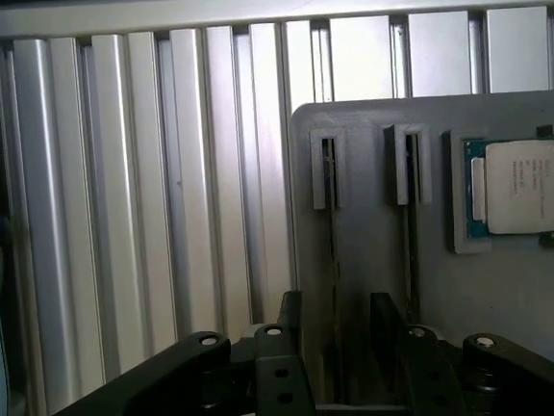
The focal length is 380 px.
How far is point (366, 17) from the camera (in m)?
0.19
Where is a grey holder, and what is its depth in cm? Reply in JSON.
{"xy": [366, 273], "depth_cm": 18.6}
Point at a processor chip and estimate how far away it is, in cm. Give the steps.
Pixel: (524, 185)
Edges: (525, 139), (529, 233)
Apparent span = √((529 − 525)² + (233 − 139)²) = 94 px
Physical span ≈ 4.3 cm
Distance from the camera = focal length × physical span / apparent span = 380 × 4.3 / 94 = 17.4 cm
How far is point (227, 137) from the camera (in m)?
0.19
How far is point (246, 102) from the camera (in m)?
0.19
